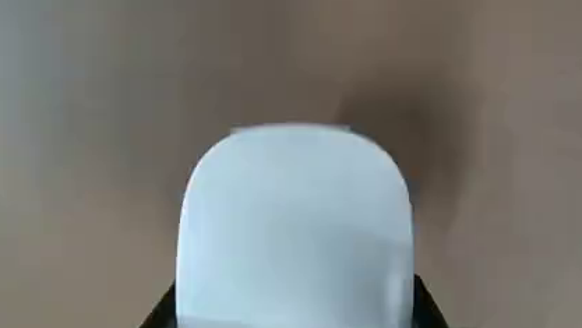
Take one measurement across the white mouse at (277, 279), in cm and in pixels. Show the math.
True span ≈ 5.6 cm
Edge pixels: (176, 279), (412, 279)
Span in pixels = 412 − 176 = 236 px
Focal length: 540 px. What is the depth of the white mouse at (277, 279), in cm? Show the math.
Depth = focal length × true span / span in pixels = 540 × 5.6 / 236 = 12.8 cm
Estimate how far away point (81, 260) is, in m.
0.195
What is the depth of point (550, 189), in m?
0.166
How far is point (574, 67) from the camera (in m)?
0.158
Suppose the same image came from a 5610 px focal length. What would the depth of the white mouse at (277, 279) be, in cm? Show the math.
Depth = focal length × true span / span in pixels = 5610 × 5.6 / 236 = 133.1 cm
